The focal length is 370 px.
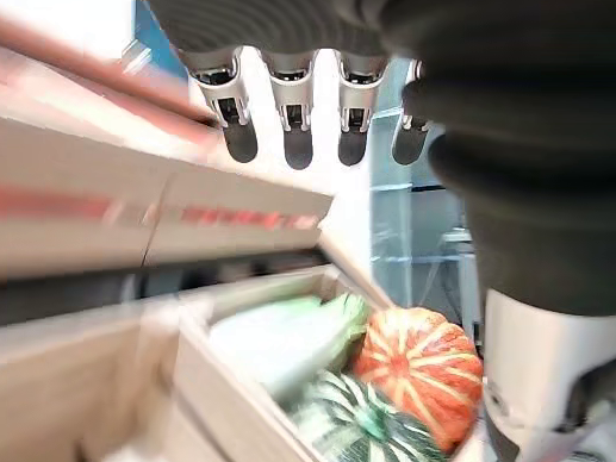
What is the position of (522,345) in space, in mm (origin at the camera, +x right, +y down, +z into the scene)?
(44, 24, 75)

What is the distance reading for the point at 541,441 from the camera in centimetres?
8.6

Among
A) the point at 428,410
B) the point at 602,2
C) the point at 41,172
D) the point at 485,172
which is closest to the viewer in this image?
the point at 602,2

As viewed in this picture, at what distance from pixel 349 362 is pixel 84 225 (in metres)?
0.440

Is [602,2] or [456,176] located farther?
[456,176]

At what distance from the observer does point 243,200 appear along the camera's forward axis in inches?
21.09

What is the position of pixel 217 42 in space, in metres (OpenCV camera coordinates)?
(-0.017, -0.035, 0.073)

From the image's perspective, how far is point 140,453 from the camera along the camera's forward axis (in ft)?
1.248

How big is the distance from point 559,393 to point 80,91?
858 millimetres

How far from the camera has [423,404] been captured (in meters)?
0.535

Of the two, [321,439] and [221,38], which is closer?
[221,38]

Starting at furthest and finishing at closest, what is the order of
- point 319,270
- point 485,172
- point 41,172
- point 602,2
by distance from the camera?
point 319,270 > point 41,172 > point 485,172 > point 602,2

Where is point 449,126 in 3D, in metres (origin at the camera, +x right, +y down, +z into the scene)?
(0.023, -0.017, 0.061)

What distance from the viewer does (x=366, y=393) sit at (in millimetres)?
470

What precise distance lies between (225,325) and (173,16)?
1.449 feet

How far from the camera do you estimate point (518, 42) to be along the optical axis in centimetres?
4.8

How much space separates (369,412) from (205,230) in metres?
0.308

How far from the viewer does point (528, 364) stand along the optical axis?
76 mm

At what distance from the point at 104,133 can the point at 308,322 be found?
0.344 metres

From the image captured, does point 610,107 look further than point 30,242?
No

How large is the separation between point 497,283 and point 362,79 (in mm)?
85

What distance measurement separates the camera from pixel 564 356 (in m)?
0.070

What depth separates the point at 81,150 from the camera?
0.329 metres
